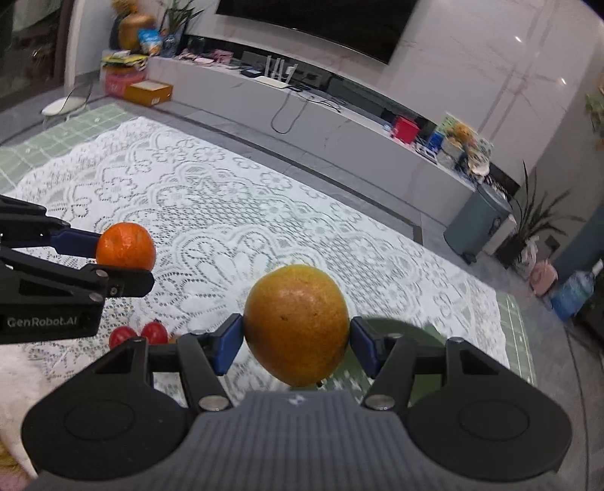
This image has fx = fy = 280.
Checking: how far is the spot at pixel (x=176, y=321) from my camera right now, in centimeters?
26.2
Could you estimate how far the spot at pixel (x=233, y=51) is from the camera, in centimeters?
162.9
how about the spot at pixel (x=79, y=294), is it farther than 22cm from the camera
no
